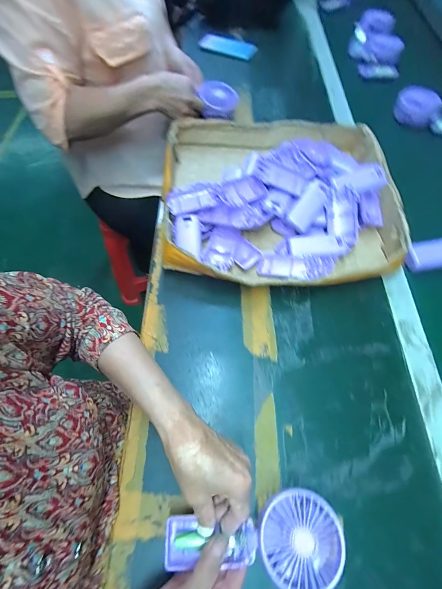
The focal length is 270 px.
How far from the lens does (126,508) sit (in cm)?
28.7

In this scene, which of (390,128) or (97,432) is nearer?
(97,432)

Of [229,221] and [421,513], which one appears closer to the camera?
[421,513]

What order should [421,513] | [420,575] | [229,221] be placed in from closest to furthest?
[420,575] < [421,513] < [229,221]

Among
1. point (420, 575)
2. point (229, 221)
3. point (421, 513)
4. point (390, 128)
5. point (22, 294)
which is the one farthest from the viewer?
point (390, 128)

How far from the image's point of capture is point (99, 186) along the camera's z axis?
78.1 cm

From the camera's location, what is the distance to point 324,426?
0.348 metres

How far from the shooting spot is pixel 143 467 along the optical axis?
0.315 metres

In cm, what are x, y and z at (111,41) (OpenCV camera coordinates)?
(-21.7, -48.4, 57.3)

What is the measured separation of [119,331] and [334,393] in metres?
0.301

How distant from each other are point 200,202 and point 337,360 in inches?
13.52

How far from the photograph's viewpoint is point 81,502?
21.8 centimetres

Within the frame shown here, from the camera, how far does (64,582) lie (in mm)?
191

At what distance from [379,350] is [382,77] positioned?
36.27 inches

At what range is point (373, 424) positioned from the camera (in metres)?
0.354

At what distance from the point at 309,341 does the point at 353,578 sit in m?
0.279

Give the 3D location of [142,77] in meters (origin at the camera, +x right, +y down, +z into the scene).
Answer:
(-0.163, -0.433, 0.594)

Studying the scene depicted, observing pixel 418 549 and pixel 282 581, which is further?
pixel 418 549

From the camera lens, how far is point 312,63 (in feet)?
3.355

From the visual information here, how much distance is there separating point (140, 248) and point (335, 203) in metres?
0.724

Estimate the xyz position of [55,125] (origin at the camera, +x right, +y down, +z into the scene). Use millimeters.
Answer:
(-313, -308, 530)

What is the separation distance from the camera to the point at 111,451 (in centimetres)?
31.1

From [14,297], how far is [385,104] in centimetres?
116.7
